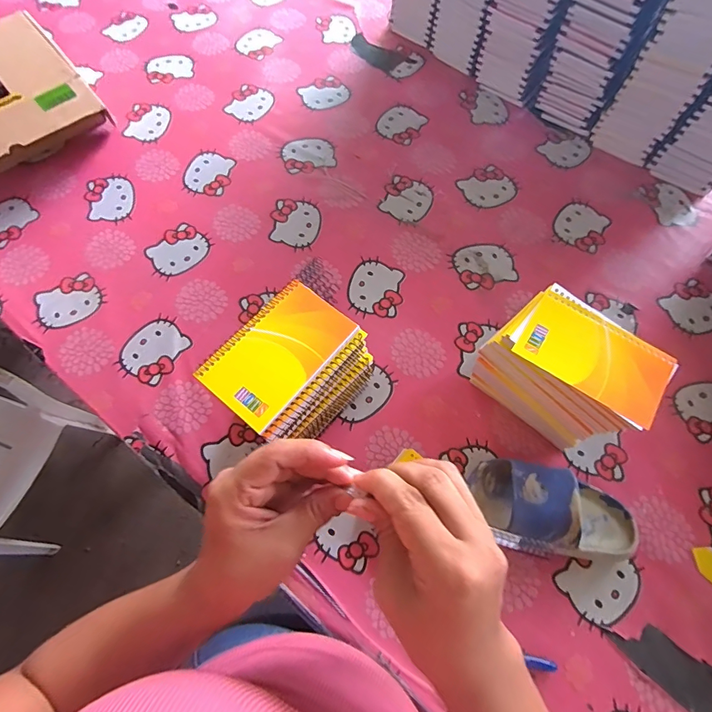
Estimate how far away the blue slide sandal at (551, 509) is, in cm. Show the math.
Edge pixels: (473, 497), (636, 527)
Physical size ≈ 16.7 cm
Apparent size = √((636 − 473)² + (527 − 497)²) = 166 px
Focal length ≈ 410 px
Distance from the camera = focal length × physical size ÷ apparent size = 410 × 16.7 ÷ 166 = 41.2 cm
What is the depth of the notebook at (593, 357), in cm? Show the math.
Edge pixels: (527, 315), (661, 400)
Physical size ≈ 14.6 cm
Apparent size = √((661 − 527)² + (400 − 315)²) = 159 px
Distance from the camera = focal length × physical size ÷ apparent size = 410 × 14.6 ÷ 159 = 37.6 cm
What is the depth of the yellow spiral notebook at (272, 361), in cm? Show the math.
Edge pixels: (343, 313), (243, 422)
Physical size ≈ 13.5 cm
Apparent size = √((343 − 243)² + (422 − 313)²) = 148 px
Distance from the camera = focal length × physical size ÷ apparent size = 410 × 13.5 ÷ 148 = 37.4 cm
